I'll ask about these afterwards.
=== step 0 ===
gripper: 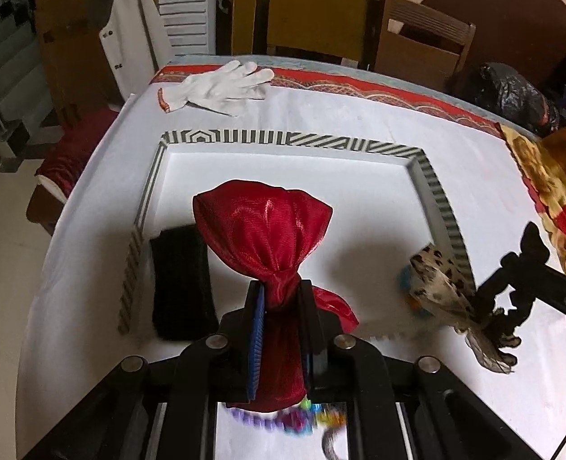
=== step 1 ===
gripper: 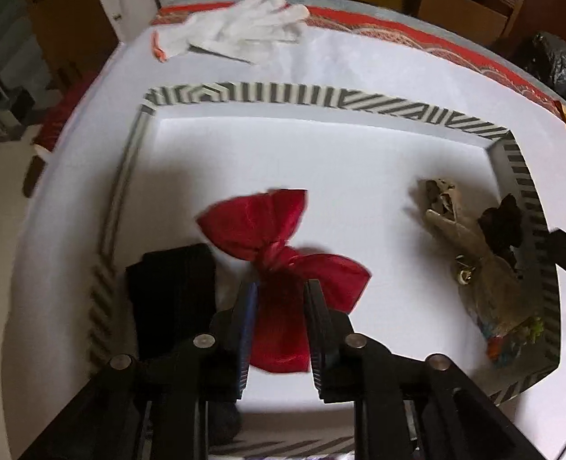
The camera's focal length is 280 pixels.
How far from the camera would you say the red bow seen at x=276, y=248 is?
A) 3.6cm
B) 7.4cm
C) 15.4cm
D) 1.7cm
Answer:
C)
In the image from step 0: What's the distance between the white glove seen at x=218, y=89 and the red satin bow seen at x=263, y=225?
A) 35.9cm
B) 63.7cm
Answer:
A)
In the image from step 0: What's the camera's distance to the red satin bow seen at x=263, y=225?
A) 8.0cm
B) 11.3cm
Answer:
B)
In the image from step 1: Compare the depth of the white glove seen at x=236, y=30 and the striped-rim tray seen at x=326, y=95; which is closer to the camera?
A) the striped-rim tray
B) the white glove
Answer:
A)
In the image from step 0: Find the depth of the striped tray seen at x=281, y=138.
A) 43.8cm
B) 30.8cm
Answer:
B)
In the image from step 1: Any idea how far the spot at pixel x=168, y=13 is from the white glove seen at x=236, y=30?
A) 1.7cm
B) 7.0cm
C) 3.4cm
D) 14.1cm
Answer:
D)
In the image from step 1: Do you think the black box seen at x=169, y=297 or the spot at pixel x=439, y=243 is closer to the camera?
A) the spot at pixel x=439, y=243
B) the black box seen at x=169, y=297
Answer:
B)
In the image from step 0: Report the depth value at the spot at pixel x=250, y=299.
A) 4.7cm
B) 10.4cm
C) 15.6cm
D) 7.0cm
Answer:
B)
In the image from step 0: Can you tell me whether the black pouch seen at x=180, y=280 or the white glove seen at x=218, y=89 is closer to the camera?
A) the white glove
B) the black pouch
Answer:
B)
